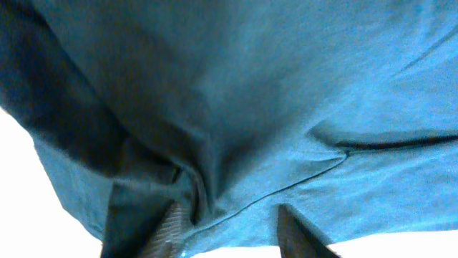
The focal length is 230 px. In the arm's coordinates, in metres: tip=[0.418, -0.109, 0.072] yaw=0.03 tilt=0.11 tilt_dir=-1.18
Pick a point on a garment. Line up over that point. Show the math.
Garment: pixel (237, 107)
Going straight down, the gripper lands at: (224, 128)
Error right in the picture ≈ 0.008 m
Error up in the picture ≈ 0.015 m
Picture right, in the arm's axes = (cos(yaw), sin(yaw)) = (cos(0.03), sin(0.03)) = (1.000, 0.030)
Picture up, in the arm's axes = (-sin(yaw), cos(yaw)) = (-0.030, 1.000)
Move = error right × picture right + error up × picture up = 0.008 × (1.000, 0.030) + 0.015 × (-0.030, 1.000) = (0.008, 0.015) m
Target = tip + move = (0.418, -0.109) + (0.008, 0.015) = (0.426, -0.094) m
Distance to move = √(0.008² + 0.015²) = 0.017 m
Lined up before the move (within 0.02 m)? 0.017 < 0.02, so yes
